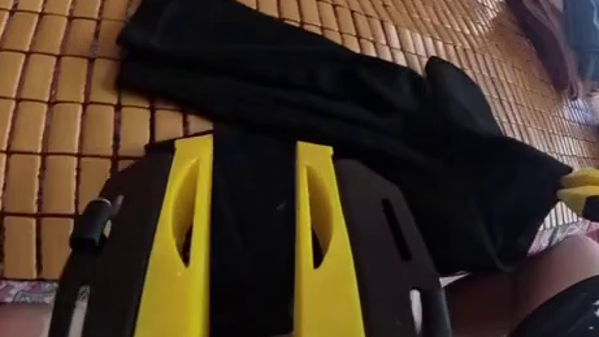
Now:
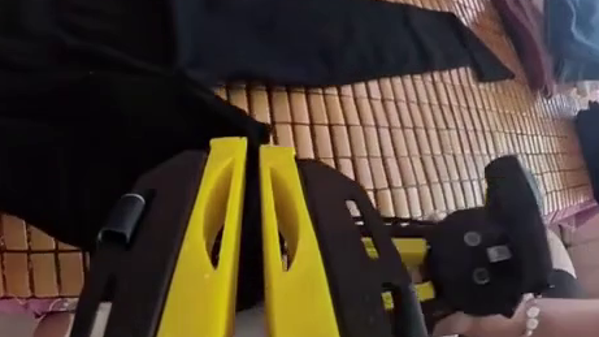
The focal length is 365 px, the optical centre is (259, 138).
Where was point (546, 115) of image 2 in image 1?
[573, 119]
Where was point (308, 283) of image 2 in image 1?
moved
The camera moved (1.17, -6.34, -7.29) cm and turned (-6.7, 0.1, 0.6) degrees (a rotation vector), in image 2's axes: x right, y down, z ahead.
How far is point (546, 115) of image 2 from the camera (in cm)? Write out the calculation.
In image 1: (573, 119)
Lens distortion: too large to triangulate
Depth ≈ 65.0 cm
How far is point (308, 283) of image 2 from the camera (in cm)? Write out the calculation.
In image 1: it moved, so can't triangulate
Depth ≈ 7.5 cm
